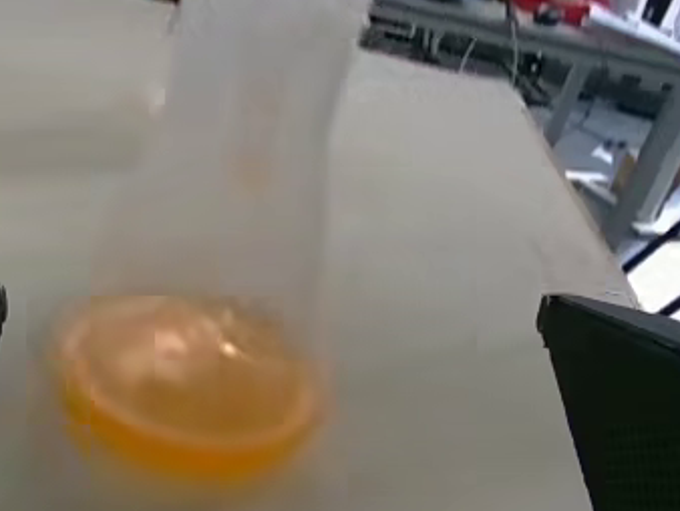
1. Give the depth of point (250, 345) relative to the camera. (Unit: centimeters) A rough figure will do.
26 cm
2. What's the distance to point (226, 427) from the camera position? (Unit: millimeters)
218 mm
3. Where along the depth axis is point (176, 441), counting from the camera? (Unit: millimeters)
202 mm
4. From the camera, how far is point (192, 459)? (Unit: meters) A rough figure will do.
0.20 m
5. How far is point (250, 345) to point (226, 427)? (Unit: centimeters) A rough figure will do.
5 cm
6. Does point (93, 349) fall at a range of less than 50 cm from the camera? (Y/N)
Y
